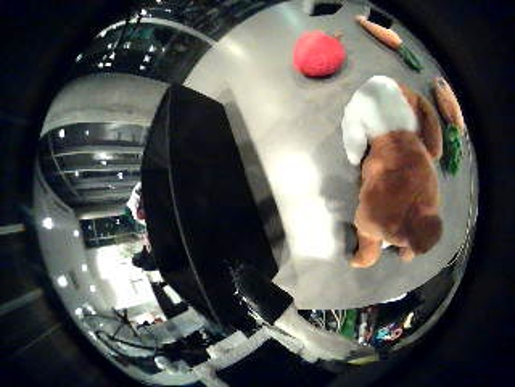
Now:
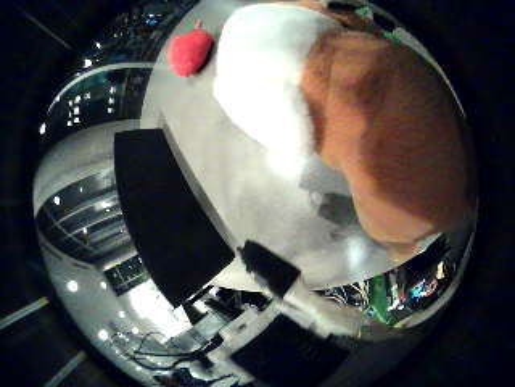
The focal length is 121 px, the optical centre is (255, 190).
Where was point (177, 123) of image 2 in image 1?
[262, 112]
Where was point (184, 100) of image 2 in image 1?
[283, 94]
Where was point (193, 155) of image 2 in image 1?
[279, 158]
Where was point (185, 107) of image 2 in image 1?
[284, 102]
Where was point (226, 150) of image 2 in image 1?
[333, 175]
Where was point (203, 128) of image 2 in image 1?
[309, 139]
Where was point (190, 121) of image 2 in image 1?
[288, 121]
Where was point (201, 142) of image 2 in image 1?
[300, 151]
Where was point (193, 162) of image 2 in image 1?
[275, 164]
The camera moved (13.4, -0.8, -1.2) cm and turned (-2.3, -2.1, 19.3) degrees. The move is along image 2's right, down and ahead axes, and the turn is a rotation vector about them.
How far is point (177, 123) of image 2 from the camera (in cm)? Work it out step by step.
In image 1: (262, 112)
Lens distortion: too large to triangulate
Depth ≈ 20.7 cm
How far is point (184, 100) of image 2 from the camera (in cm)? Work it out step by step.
In image 1: (283, 94)
Lens distortion: too large to triangulate
Depth ≈ 17.8 cm
